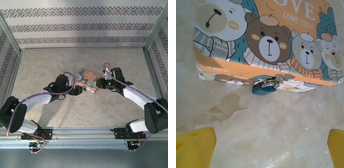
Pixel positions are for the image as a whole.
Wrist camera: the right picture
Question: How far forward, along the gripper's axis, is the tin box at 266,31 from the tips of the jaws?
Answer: 0.074 metres

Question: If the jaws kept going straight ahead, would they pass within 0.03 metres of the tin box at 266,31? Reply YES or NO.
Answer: NO

